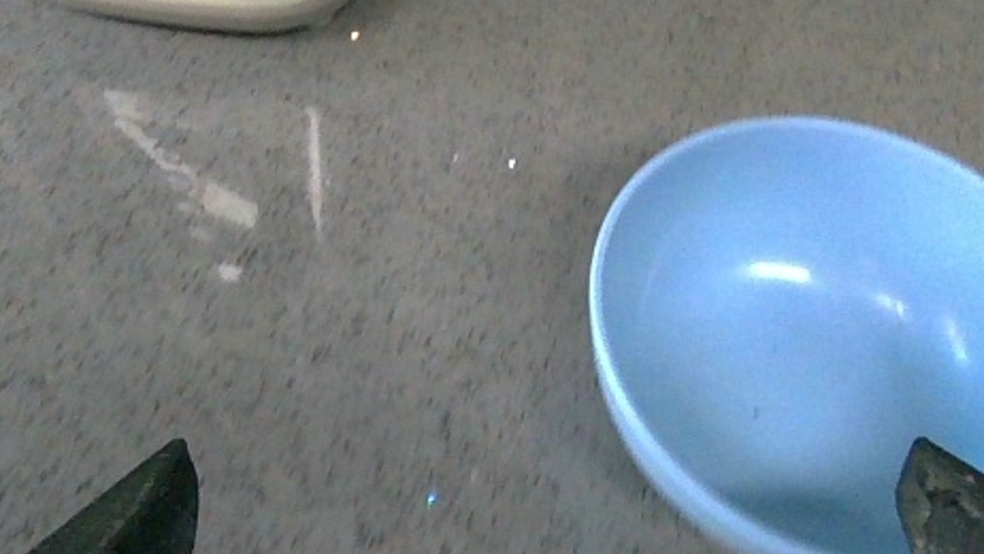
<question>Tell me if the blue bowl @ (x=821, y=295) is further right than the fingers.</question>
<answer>yes</answer>
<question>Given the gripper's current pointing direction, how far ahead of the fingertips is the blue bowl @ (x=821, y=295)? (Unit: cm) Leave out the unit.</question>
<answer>15.3</answer>
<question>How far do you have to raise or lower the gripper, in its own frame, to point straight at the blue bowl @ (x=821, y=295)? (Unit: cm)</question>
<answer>down by 6.5</answer>
